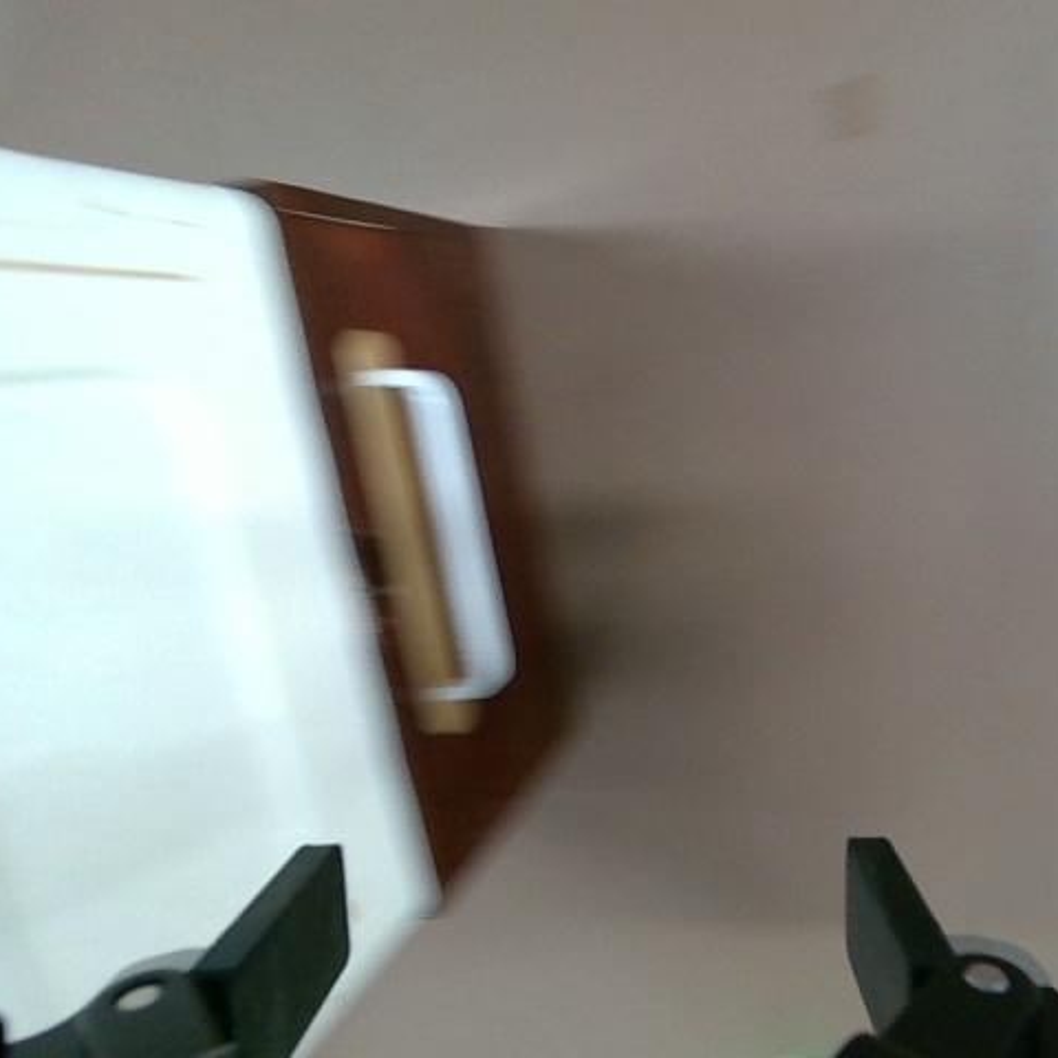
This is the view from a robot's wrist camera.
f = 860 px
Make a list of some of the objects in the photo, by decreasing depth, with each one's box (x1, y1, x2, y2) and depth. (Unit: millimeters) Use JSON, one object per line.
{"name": "dark brown wooden board", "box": [247, 183, 566, 890], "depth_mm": 449}
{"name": "white plastic handle", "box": [353, 368, 516, 701], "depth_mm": 445}

